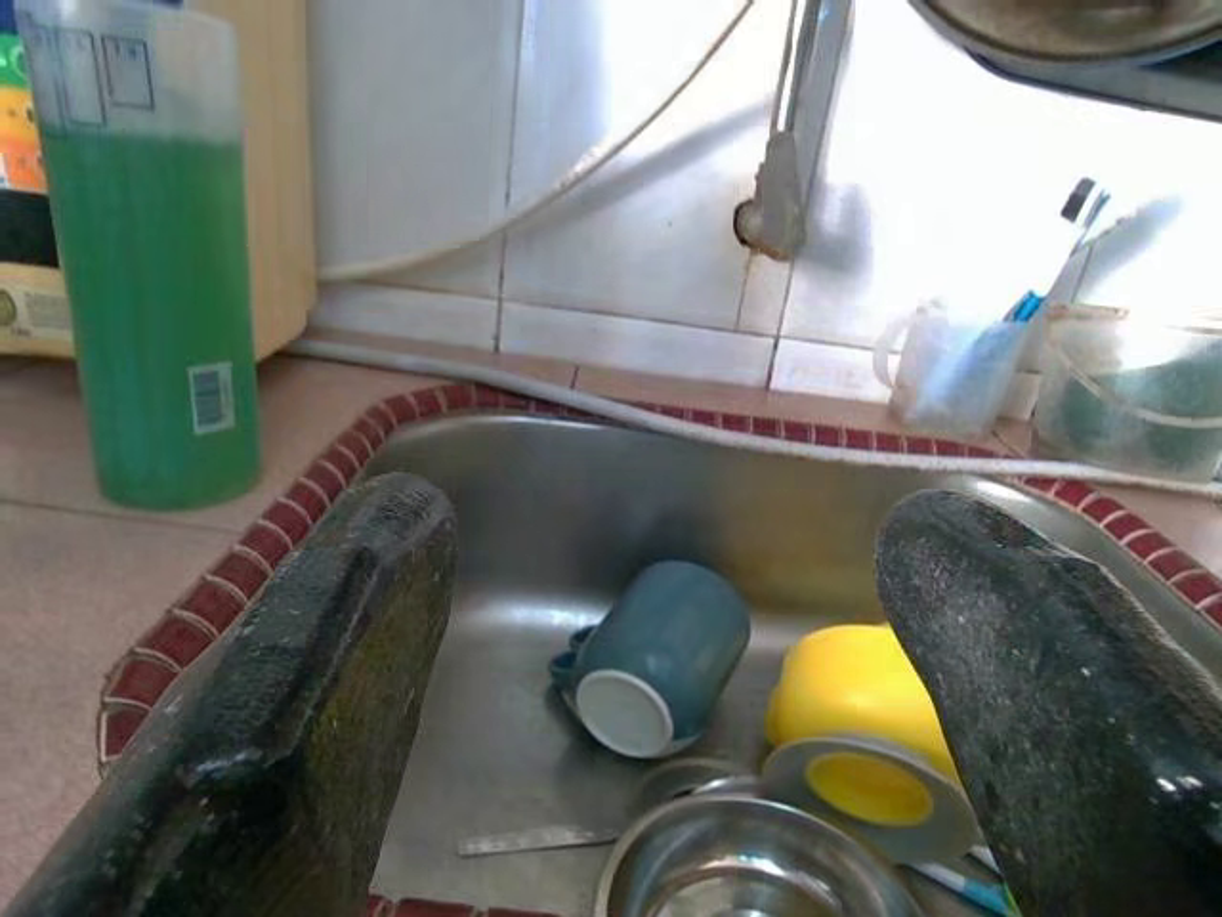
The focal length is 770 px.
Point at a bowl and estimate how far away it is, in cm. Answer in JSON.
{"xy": [707, 854], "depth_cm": 35.3}
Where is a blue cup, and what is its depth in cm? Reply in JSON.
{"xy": [642, 677], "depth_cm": 38.8}
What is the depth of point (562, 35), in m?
0.451
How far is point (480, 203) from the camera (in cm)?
48.6
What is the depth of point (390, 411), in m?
0.412
